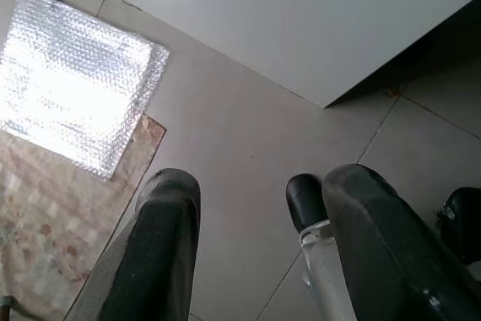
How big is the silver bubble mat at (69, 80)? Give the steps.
True size: about 28.9 cm
Edges: (41, 146), (97, 19)
Size in pixels = sqrt((97 - 41)^2 + (146 - 19)^2) = 139 px
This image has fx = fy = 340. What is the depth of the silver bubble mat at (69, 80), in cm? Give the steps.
Depth = focal length * true size / size in pixels = 340 * 28.9 / 139 = 70.7 cm
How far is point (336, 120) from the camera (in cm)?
64.4
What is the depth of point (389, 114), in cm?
63.1
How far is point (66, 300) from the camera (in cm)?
76.9
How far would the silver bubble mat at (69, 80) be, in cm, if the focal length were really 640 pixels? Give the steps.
Depth = focal length * true size / size in pixels = 640 * 28.9 / 139 = 133.1 cm
